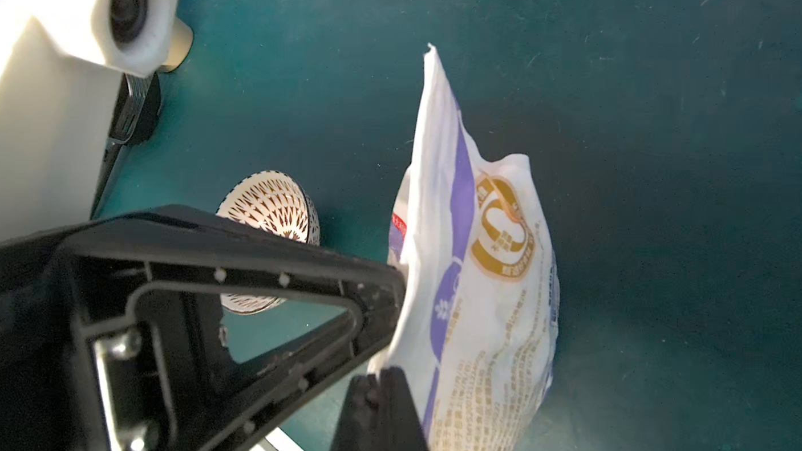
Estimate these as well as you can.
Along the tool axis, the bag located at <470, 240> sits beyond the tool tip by 5.7 cm.
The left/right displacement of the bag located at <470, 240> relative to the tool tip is 4.0 cm right.
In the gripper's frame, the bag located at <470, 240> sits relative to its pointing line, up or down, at 0.8 cm up.
